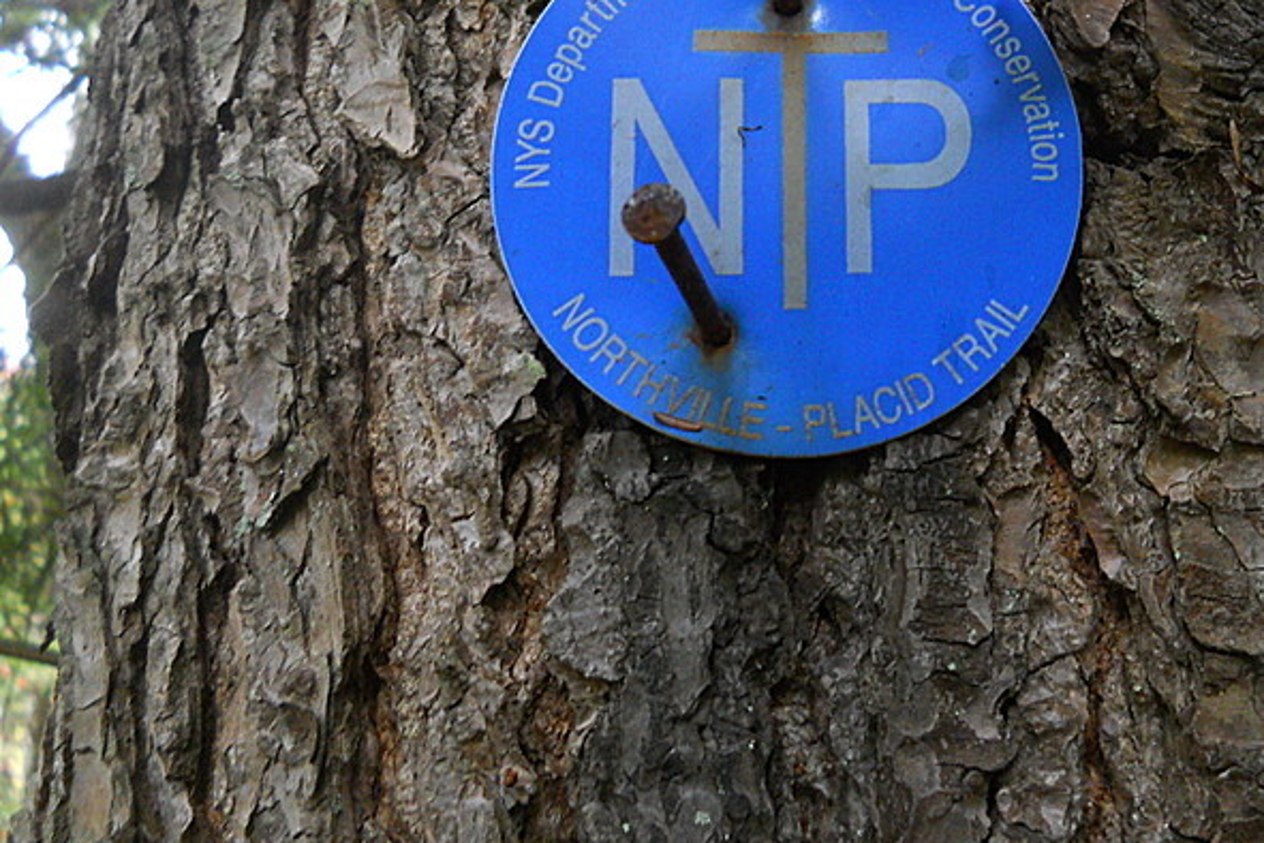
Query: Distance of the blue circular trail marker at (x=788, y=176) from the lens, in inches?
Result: approximately 14.2 in
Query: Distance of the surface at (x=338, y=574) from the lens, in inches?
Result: approximately 13.8 in
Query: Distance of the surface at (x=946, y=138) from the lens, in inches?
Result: approximately 14.3 in
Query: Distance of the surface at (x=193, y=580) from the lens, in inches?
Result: approximately 14.0 in
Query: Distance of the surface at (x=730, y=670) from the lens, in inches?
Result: approximately 13.4 in
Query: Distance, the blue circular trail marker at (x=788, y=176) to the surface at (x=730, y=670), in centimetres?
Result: approximately 8.3 cm
